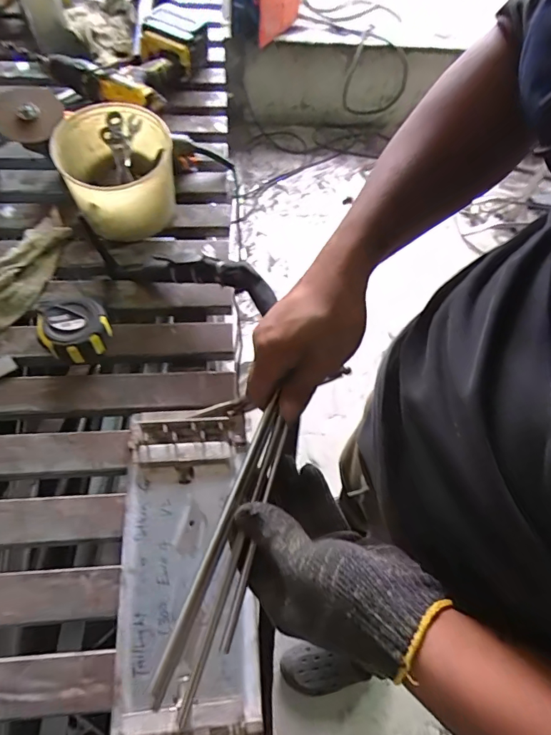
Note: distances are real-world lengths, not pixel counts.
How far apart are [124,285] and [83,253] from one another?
0.285 ft

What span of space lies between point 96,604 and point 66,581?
39mm

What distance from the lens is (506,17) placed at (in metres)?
0.35

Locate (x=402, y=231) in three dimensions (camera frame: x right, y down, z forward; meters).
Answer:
(0.107, -0.114, 0.386)

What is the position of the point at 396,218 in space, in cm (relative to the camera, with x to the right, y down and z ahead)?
(9.9, -12.2, 37.5)

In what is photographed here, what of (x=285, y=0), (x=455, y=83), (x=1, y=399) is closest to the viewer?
(x=455, y=83)

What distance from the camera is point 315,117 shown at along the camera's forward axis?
6.553 feet

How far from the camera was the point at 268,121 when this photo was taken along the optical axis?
6.417 ft

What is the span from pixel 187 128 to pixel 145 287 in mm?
352

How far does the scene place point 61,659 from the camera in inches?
17.35

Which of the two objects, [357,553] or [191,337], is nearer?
[357,553]

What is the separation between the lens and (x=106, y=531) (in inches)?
19.54

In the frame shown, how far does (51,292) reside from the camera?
0.63 meters

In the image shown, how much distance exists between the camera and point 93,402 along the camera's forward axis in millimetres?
565

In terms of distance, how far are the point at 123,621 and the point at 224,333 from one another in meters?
0.35

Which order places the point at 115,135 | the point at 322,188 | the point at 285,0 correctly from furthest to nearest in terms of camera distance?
the point at 322,188 → the point at 285,0 → the point at 115,135

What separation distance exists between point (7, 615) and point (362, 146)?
2.15m

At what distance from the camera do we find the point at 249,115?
2.14 metres

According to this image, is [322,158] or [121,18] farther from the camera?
[322,158]

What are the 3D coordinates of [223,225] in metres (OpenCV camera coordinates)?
(-0.082, -0.225, 0.728)

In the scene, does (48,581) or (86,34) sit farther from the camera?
(86,34)

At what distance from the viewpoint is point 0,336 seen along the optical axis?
0.60 meters

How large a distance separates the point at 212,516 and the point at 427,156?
1.358 feet
